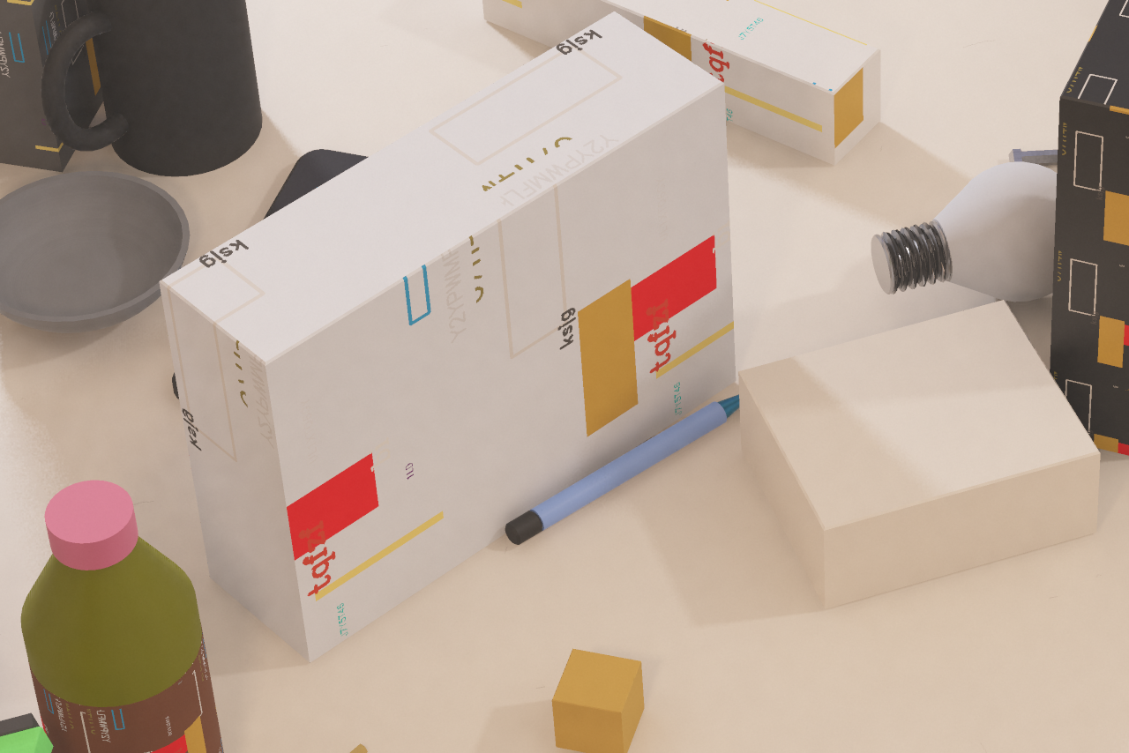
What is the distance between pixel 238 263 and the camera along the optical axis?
1.432 meters

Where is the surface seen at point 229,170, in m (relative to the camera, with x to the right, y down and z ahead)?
(-0.144, -0.089, 1.713)

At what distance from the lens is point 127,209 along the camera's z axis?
1.677m

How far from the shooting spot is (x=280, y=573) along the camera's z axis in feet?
4.849

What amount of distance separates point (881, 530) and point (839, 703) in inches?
2.65

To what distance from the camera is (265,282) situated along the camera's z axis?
1.424 meters

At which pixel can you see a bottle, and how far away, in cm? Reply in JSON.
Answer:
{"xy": [115, 636], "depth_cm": 134.7}

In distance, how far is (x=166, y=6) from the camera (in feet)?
5.409

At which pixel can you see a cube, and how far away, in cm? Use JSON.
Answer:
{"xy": [598, 703], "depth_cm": 144.2}

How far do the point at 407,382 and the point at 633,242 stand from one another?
0.112 meters

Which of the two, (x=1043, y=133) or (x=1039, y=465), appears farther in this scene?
(x=1043, y=133)

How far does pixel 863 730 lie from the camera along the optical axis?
57.47 inches

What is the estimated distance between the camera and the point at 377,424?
145.3 centimetres

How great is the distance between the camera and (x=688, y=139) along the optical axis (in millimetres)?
1494

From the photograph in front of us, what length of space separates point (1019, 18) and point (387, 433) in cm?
43.8

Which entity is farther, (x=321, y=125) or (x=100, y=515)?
(x=321, y=125)

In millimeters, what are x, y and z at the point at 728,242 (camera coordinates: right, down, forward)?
(64, -52, 1546)

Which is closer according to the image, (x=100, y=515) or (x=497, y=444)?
(x=100, y=515)

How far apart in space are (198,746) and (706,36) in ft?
1.475
